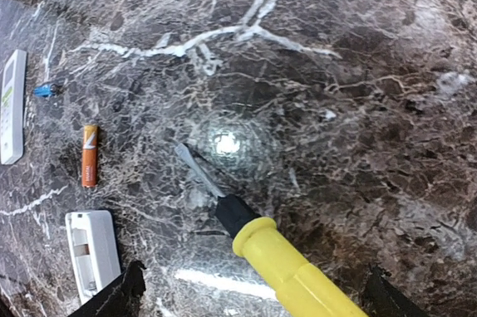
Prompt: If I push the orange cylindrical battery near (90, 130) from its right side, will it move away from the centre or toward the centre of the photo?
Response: away from the centre

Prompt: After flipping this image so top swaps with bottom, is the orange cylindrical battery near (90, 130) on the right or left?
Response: left

